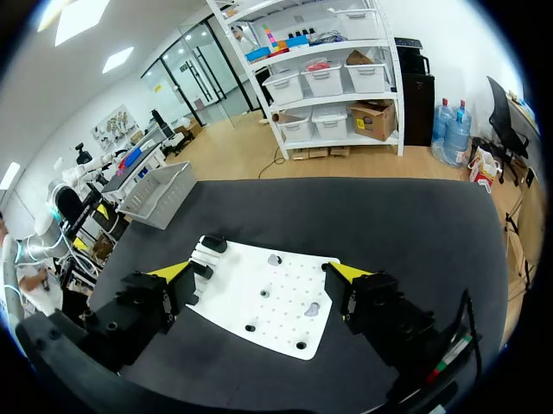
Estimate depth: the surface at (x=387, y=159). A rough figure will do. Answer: 131 cm
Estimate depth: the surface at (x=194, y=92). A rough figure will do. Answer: 350 cm
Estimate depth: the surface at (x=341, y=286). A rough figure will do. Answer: 9 cm
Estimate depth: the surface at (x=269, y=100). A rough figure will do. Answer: 147 cm
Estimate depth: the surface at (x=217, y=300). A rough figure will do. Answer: 27 cm
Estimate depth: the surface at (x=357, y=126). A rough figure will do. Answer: 134 cm
